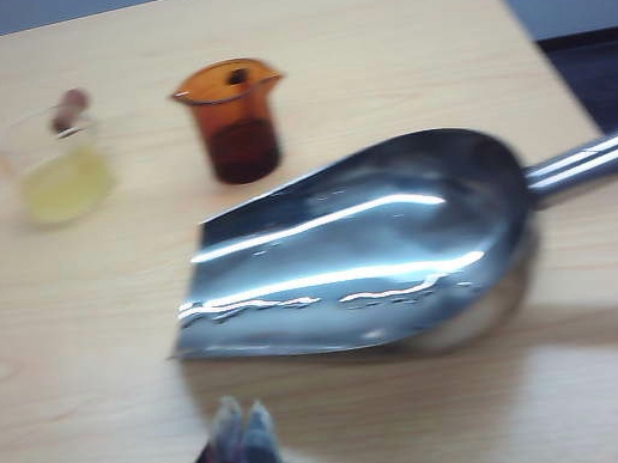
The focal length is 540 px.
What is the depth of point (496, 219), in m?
0.236
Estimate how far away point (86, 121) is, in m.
0.401
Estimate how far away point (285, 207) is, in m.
0.280
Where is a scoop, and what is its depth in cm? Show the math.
Pixel: (401, 242)
Edges: (416, 133), (432, 348)
Size in pixels = √((432 − 416)² + (348 − 133)²) = 216 px
Physical size ≈ 10.2 cm
Depth = focal length × physical size ÷ size in pixels = 540 × 10.2 ÷ 216 = 25.5 cm
